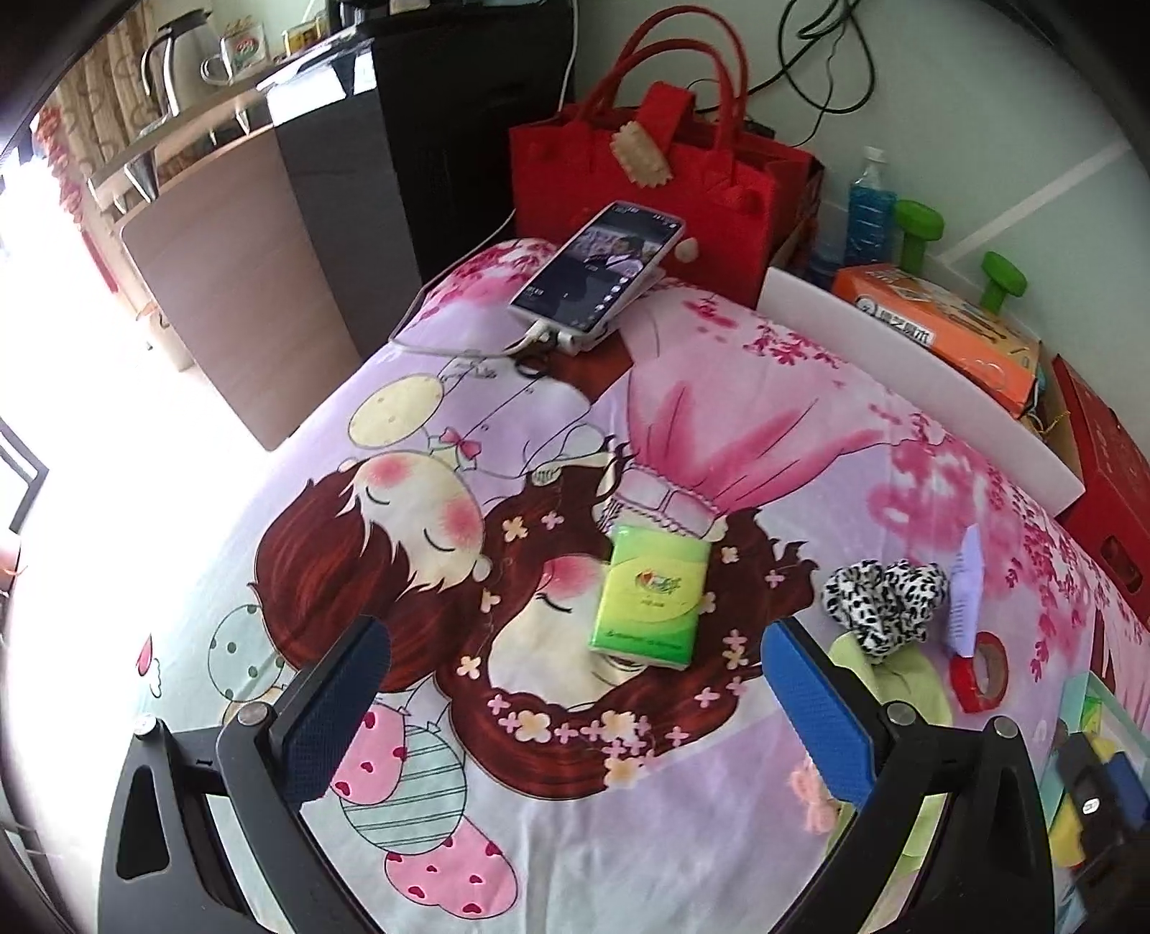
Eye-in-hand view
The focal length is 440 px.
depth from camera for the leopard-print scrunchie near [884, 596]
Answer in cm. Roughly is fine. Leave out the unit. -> 19
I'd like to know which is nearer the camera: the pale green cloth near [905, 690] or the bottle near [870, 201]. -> pale green cloth
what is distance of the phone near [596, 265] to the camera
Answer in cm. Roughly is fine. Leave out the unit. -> 32
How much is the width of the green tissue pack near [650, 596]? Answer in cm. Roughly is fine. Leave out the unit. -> 5
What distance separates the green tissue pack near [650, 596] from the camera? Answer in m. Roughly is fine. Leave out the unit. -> 0.20
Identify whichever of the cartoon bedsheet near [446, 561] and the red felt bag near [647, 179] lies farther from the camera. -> red felt bag
